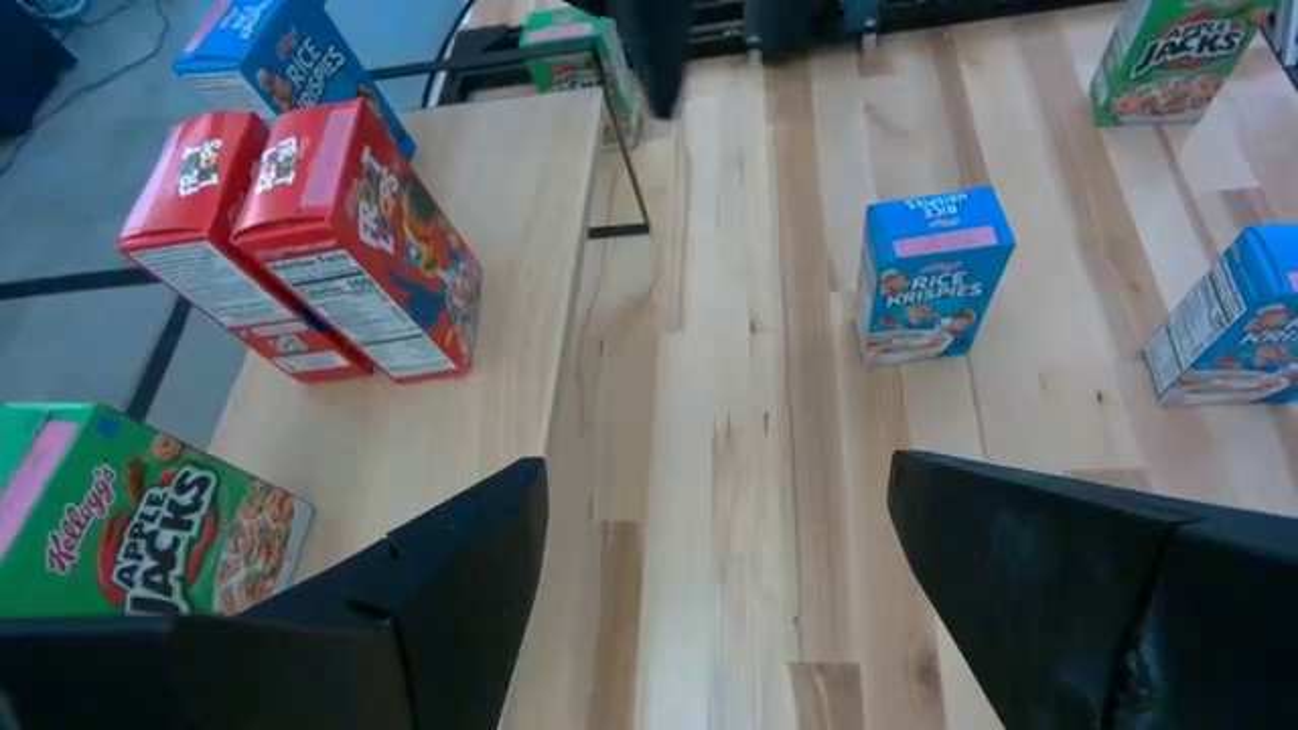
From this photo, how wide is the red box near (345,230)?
77 millimetres
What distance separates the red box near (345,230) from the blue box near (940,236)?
299 millimetres
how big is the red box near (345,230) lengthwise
126 millimetres
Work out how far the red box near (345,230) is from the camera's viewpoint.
254 millimetres
